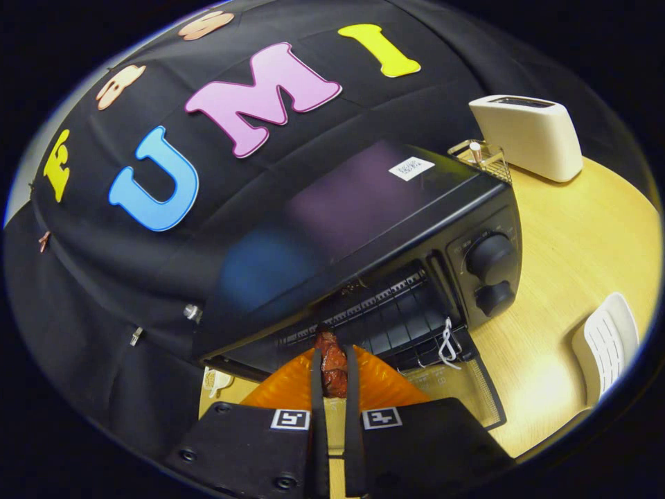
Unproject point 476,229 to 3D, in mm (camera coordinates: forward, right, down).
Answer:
(117, 87, -15)

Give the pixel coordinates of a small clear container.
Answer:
[481, 159]

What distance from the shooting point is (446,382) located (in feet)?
0.605

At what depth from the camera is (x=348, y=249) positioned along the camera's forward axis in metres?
0.147

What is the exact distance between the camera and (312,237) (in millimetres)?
190

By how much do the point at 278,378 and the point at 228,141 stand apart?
2.054 ft

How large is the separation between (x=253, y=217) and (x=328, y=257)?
1.820ft

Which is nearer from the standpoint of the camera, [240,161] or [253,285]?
[253,285]

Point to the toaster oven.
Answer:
(366, 229)

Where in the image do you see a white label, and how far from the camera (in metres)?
(411, 168), 0.174 metres

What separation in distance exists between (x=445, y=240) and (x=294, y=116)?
561mm

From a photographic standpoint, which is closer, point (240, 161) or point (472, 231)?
point (472, 231)

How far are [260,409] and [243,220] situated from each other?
65.3 cm

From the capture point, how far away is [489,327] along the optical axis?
203 millimetres

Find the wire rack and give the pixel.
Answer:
(391,321)

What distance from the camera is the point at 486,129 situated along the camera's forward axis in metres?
0.328

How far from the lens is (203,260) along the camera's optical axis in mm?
689

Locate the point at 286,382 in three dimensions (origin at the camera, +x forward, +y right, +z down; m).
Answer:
(0.090, -0.022, 0.073)

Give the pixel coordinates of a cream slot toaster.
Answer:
(528,135)

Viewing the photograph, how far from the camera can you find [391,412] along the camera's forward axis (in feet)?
0.191

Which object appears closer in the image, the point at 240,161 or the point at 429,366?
the point at 429,366

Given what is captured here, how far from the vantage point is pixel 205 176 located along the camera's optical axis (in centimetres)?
54.1

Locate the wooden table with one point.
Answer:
(573, 242)
